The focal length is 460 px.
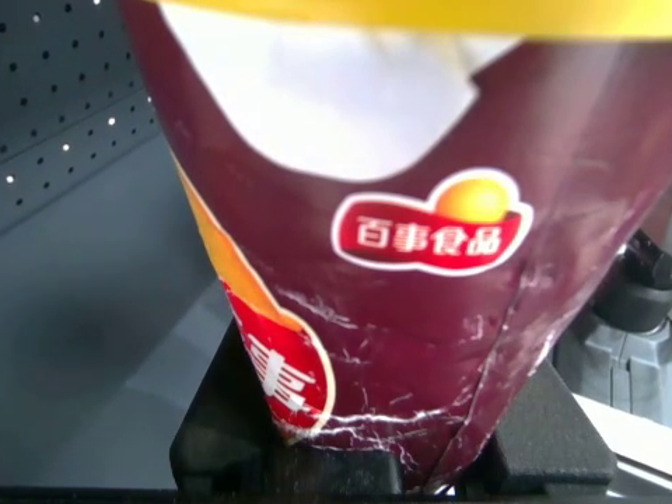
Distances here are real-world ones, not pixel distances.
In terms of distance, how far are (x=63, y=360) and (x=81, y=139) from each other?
0.185 meters

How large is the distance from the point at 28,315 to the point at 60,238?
7.0cm

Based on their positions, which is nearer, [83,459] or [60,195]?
[83,459]

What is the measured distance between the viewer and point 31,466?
244 millimetres

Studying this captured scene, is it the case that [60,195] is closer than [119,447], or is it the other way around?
[119,447]

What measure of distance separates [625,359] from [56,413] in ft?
1.242

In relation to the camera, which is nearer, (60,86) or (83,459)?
(83,459)

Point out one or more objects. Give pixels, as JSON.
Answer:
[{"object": "can", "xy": [440, 252]}]

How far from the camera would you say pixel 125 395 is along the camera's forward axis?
285 mm

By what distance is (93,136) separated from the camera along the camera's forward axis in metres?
0.381

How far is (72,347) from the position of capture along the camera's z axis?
295 mm

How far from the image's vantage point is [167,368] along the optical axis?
30.5cm

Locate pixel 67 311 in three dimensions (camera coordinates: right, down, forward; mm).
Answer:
(-184, 41, 309)

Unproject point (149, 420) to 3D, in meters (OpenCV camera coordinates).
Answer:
(-0.116, 0.105, 0.279)

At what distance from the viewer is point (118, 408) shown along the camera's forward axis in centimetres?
27.9

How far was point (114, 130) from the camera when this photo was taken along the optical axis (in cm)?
40.4

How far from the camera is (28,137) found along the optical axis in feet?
1.053

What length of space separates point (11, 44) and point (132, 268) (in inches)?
6.45
